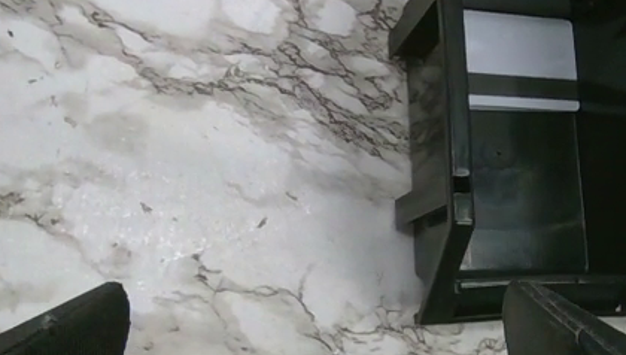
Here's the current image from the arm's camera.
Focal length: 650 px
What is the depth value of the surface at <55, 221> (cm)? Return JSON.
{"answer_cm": 30.1}

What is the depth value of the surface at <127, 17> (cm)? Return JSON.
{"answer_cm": 32.8}

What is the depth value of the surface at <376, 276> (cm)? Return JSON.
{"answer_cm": 32.2}

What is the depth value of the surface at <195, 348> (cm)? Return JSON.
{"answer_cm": 30.0}

